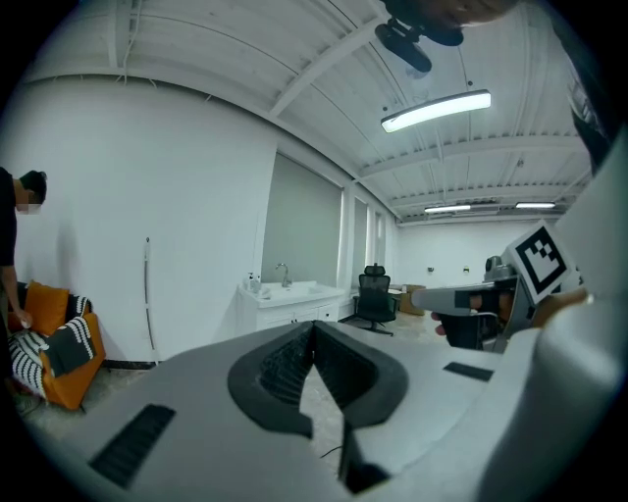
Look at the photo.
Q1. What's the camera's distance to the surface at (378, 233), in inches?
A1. The estimated depth of the surface at (378, 233) from the camera is 144.8 in.

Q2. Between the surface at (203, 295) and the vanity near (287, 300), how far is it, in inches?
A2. From the vanity near (287, 300) to the surface at (203, 295) it is 29.2 in.

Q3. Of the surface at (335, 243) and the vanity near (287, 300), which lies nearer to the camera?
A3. From the camera's viewpoint, the closer of the surface at (335, 243) and the vanity near (287, 300) is the vanity near (287, 300).

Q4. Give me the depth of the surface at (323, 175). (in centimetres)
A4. Seen from the camera, the surface at (323, 175) lies at a depth of 231.1 cm.

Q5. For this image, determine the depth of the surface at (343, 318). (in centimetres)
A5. Along the camera's viewing axis, the surface at (343, 318) is 249.3 cm out.

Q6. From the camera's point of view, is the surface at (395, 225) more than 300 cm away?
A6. Yes

